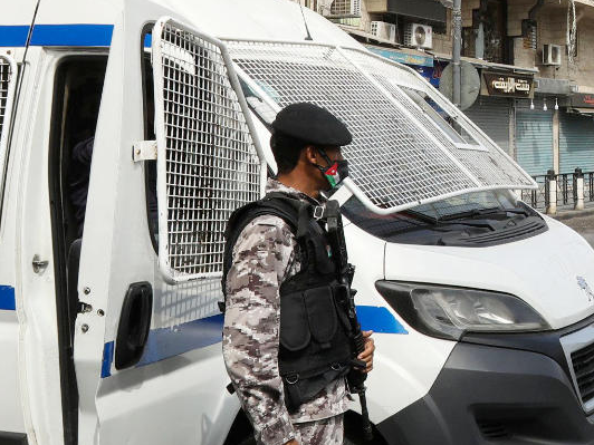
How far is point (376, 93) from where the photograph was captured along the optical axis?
4413 millimetres

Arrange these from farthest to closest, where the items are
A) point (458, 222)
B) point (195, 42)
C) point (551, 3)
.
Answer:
1. point (551, 3)
2. point (458, 222)
3. point (195, 42)

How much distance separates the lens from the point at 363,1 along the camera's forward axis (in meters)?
27.4

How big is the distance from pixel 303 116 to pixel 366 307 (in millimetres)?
911

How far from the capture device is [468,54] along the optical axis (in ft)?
108

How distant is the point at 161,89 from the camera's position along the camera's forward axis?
305 cm

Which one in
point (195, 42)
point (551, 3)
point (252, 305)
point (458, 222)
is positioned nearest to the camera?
point (252, 305)

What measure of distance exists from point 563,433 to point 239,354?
1.43m

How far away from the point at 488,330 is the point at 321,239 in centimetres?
97

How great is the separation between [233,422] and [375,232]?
2.72 feet

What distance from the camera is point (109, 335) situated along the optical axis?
2.80 meters

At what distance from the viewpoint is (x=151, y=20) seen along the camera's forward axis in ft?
10.3

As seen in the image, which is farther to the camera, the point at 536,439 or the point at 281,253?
the point at 536,439

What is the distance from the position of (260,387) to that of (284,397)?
140 mm

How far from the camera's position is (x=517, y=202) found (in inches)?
191

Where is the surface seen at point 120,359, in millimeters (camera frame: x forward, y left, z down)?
(2867, 502, 391)

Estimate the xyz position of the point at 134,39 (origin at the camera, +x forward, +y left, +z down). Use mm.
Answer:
(2997, 479, -541)

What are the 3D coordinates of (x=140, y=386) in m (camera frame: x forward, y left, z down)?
(2.99, 0.46, 0.49)

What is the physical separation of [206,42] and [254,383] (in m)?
1.34

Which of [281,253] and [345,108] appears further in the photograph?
[345,108]

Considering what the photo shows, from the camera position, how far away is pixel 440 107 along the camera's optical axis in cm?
497

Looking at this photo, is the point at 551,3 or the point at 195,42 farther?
the point at 551,3

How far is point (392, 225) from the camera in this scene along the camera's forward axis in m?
3.73
